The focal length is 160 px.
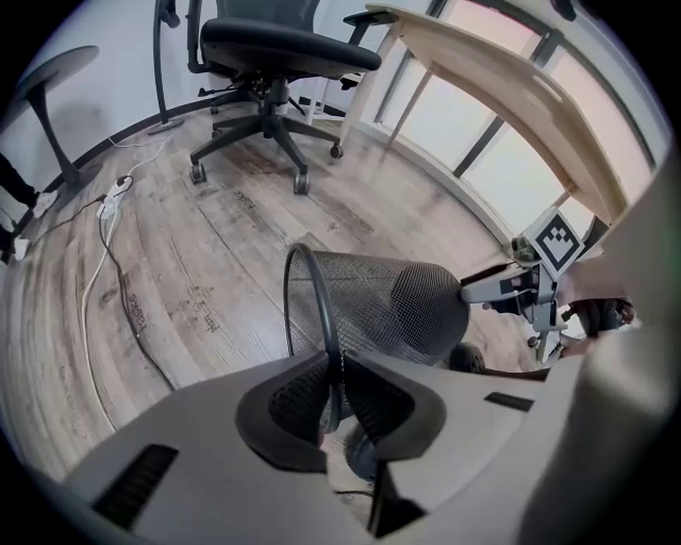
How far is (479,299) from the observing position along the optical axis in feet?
0.601

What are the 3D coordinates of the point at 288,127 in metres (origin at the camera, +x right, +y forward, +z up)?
(-0.202, 0.513, 0.607)

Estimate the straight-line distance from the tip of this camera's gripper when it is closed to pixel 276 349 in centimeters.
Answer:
22.7

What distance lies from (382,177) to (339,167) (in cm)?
23.4

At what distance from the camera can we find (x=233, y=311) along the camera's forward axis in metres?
0.283

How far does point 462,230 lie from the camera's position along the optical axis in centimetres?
75.5

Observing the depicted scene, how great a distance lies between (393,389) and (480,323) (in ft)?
2.179

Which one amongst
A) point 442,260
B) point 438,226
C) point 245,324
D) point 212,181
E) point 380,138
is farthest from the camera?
point 380,138

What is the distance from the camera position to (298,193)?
0.487 meters

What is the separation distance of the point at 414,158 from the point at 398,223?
94.6cm

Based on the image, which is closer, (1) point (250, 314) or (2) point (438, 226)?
(1) point (250, 314)

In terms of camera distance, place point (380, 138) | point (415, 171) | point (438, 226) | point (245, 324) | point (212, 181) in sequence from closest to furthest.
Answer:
point (245, 324), point (212, 181), point (438, 226), point (415, 171), point (380, 138)

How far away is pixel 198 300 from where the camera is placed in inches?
10.52

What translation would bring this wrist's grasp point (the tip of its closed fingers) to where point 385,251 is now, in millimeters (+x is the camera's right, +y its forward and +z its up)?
(141, 370, 119)

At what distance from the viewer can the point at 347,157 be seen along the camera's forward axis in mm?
753

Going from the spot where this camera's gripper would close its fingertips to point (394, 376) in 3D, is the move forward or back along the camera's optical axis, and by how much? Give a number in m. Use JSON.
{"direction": "back", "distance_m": 0.040}

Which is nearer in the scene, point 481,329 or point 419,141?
point 481,329

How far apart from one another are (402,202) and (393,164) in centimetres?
45.8

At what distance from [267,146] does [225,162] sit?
241 mm

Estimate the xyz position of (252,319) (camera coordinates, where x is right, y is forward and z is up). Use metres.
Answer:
(-0.168, 0.288, -0.093)

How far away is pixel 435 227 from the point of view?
660 mm

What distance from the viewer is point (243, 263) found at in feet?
1.099

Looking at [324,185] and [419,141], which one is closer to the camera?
[324,185]

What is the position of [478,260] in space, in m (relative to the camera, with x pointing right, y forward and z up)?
(0.724, 0.666, 0.065)

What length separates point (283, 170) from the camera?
543mm

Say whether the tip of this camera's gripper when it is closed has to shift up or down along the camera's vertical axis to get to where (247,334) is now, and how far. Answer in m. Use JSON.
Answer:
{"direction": "down", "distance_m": 0.066}

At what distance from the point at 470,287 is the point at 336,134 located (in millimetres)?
1258
